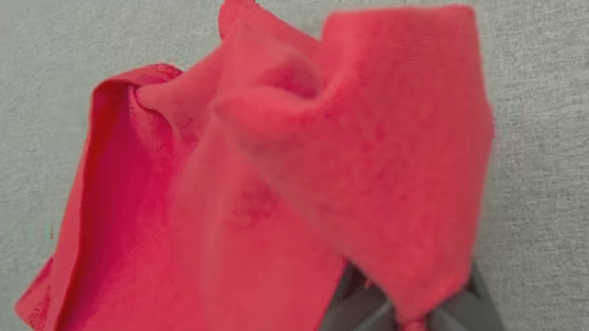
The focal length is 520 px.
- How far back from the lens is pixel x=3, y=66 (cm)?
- 41.8 centimetres.
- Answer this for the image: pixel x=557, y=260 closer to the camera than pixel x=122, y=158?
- Yes.
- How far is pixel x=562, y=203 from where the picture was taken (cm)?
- 16.2 centimetres.
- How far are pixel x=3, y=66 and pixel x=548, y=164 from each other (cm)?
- 39.3 centimetres.
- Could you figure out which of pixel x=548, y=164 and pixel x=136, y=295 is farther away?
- Pixel x=136, y=295.
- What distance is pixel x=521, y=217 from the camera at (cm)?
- 16.8 centimetres.
